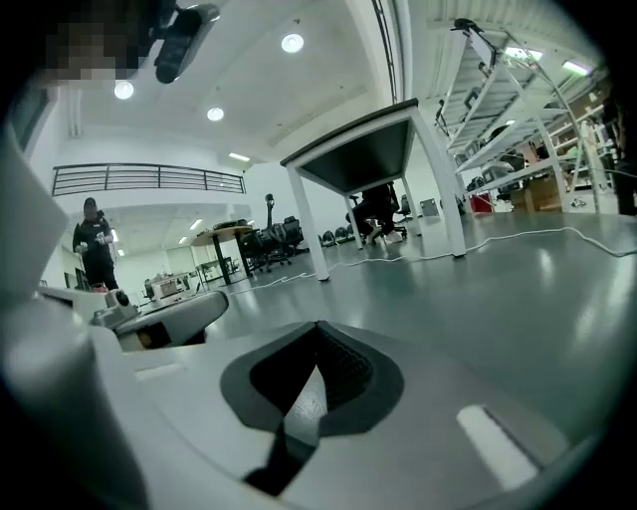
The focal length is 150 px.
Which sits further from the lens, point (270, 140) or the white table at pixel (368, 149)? point (270, 140)
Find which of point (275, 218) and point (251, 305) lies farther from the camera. point (275, 218)
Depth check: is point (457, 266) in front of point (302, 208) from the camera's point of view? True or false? True.
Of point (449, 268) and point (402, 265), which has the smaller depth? point (449, 268)
